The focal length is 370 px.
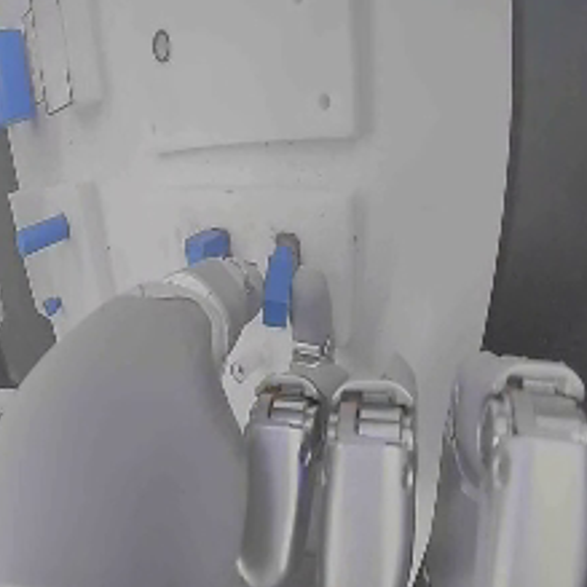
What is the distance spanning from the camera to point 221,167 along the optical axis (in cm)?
16.5

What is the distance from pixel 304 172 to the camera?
0.480 feet

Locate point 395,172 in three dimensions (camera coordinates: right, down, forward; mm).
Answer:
(37, -35, 128)

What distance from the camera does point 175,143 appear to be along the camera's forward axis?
0.164m

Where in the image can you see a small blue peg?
(277, 282)

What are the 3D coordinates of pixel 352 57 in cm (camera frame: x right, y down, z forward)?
(2.2, -6.4, 11.6)

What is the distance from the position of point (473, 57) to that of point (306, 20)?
5.7cm

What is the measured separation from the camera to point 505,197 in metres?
0.117

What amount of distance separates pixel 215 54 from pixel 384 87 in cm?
7.0

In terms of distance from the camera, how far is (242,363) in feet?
0.588

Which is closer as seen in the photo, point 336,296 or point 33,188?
point 336,296

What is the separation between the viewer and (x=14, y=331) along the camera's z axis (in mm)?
443

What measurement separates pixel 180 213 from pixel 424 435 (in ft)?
0.467

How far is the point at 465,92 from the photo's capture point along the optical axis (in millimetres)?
109

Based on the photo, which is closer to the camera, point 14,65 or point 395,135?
point 395,135

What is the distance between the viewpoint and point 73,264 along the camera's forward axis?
0.237m

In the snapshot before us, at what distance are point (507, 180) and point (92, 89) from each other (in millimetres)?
213

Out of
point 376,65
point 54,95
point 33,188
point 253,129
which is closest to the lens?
point 376,65
